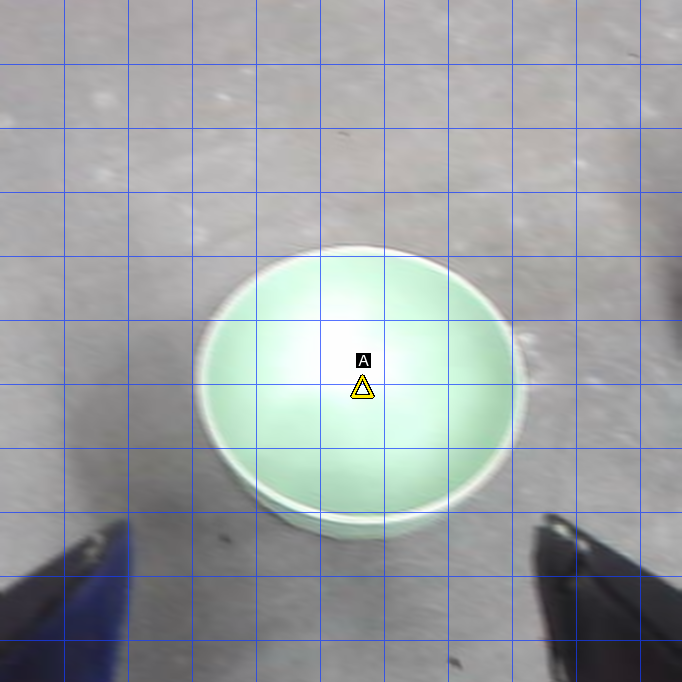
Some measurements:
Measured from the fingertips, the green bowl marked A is 34.9 centimetres away.
